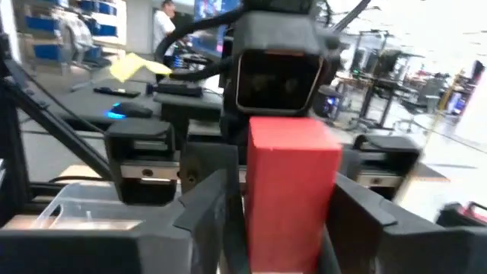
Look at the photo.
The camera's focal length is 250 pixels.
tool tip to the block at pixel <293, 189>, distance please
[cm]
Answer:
That's about 2.5 cm.
